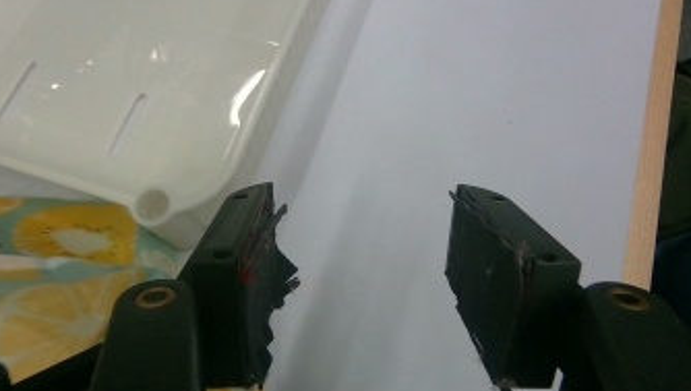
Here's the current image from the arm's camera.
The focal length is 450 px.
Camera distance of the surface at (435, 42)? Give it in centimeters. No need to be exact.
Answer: ~23 cm
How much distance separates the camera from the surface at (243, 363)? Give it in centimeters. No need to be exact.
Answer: ~8 cm
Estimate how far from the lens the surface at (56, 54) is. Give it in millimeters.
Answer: ~224 mm
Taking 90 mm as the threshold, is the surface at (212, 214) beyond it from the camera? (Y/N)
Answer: Y
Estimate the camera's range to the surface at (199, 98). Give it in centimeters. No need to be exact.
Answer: ~22 cm
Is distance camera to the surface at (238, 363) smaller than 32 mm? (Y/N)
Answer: N
